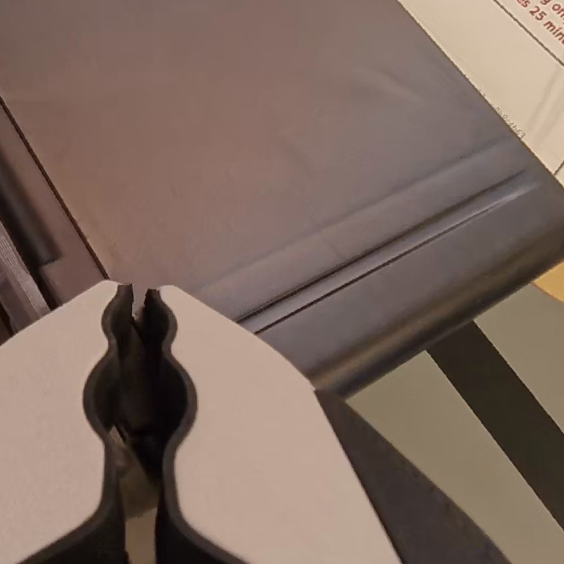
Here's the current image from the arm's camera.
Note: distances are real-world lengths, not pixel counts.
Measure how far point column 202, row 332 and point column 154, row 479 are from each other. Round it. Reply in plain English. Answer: It's about 5 cm.
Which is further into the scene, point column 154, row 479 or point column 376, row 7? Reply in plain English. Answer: That would be point column 376, row 7.
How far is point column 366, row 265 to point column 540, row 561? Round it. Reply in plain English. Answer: Roughly 31 cm in a straight line.
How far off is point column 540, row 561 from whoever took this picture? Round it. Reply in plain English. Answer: The camera is 39 cm from point column 540, row 561.
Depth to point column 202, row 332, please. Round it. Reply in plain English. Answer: The camera is 11 cm from point column 202, row 332.
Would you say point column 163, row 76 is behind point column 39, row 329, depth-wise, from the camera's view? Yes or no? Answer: Yes.
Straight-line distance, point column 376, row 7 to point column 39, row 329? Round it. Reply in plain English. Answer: I get 18 cm.
